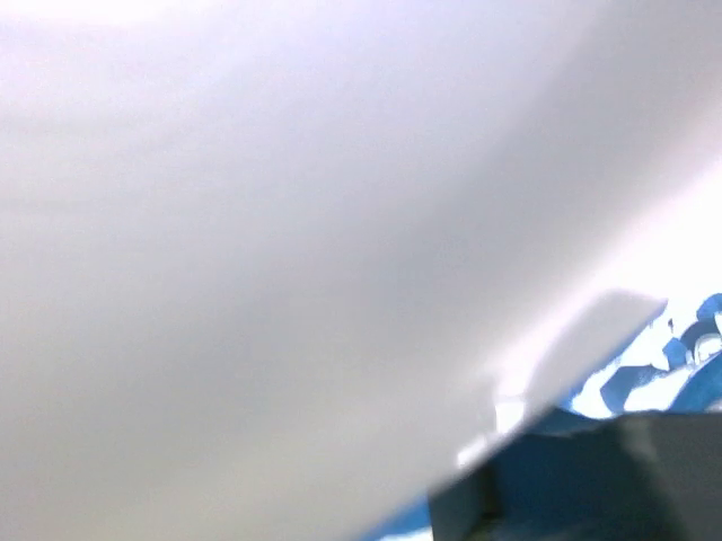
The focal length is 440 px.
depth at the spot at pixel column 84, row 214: 10.0 cm.
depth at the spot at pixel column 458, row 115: 13.5 cm.
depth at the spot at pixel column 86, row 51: 8.6 cm.
